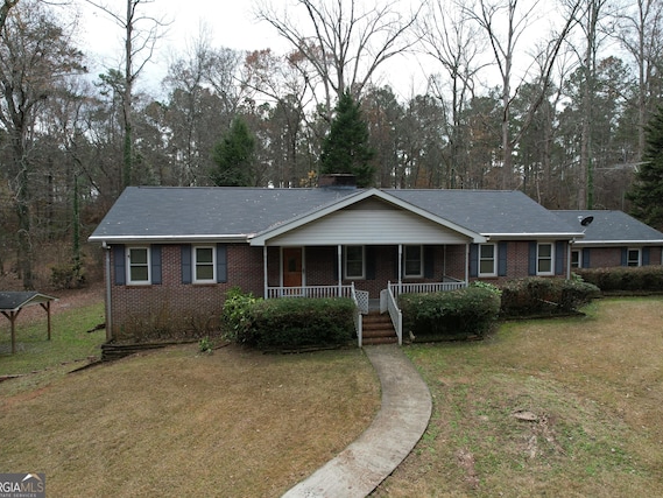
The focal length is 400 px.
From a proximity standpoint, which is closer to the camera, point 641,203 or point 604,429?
point 604,429

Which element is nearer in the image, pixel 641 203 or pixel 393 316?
pixel 393 316

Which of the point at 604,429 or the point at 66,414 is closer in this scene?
the point at 604,429

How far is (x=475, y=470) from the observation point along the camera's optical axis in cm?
571

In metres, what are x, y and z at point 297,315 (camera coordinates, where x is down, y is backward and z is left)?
(1.87, -11.21, 0.94)

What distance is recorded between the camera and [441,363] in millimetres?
10103

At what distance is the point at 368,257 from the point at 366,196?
3.08 metres

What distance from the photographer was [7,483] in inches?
238

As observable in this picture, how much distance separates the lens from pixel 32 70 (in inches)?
827

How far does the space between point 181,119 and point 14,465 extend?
102 ft

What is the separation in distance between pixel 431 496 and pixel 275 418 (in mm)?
3290

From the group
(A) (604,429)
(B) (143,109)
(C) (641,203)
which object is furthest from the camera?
(B) (143,109)

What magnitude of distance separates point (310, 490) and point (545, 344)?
874cm

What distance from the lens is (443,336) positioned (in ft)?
39.6

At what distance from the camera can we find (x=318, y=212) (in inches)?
479

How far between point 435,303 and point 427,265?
3644mm

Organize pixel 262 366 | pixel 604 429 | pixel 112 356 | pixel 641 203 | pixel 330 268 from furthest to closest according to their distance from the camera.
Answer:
1. pixel 641 203
2. pixel 330 268
3. pixel 112 356
4. pixel 262 366
5. pixel 604 429

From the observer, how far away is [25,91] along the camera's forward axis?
22486mm

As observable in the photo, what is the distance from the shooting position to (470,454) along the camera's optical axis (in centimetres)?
610

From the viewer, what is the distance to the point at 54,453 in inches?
263

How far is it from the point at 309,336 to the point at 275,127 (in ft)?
95.5

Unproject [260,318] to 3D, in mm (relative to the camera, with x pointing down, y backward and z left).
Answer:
(1933, -11060, 1953)

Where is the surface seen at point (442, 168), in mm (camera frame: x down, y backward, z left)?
(-7930, -38858, -10952)
